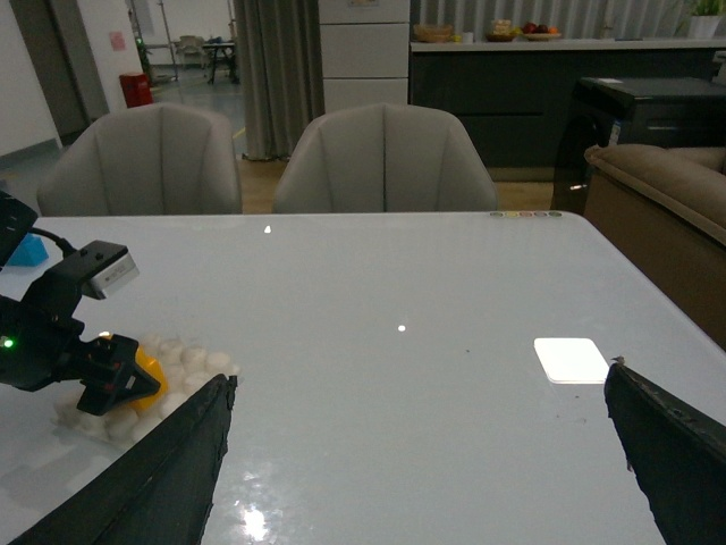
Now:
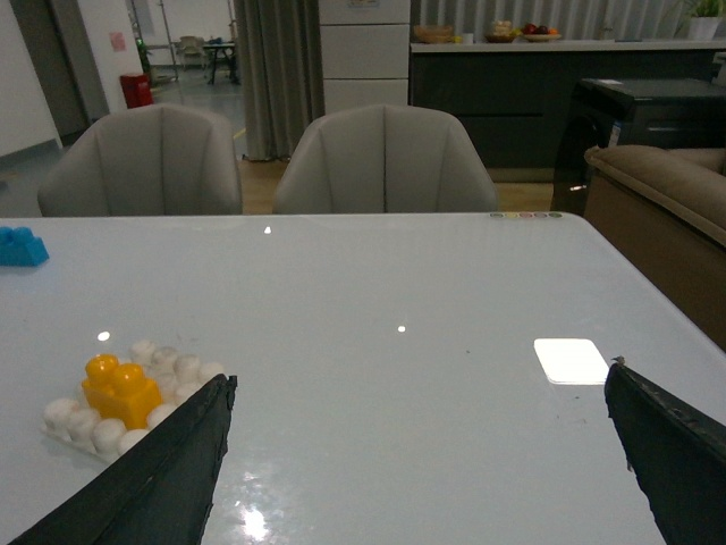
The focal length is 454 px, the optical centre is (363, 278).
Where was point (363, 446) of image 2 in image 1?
[363, 446]
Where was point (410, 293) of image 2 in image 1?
[409, 292]
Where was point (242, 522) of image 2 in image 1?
[241, 522]
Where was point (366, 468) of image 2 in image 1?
[366, 467]
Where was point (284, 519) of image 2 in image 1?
[283, 519]
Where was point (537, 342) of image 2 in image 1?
[537, 341]
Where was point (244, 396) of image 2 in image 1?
[244, 396]
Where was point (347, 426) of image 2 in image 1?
[347, 425]
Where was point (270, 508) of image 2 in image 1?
[269, 507]
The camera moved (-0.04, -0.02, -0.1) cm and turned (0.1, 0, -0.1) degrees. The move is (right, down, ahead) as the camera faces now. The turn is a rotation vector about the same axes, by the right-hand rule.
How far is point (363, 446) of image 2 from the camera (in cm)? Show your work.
Same point in image 1: (363, 446)
Lens distortion: small
Corrected for the turn = (363, 446) rotated by (-0.1, 0, 0.1) degrees = (363, 447)
Disparity in y = 447 - 446 = 1 px, too small to triangulate
Depth: about 40.8 cm
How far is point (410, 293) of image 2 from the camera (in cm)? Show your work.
Same point in image 1: (409, 292)
Lens distortion: small
Corrected for the turn = (409, 292) rotated by (-0.1, 0, 0.1) degrees = (409, 293)
Disparity in x = 409 - 410 = -1 px, too small to triangulate
Depth: about 64.0 cm
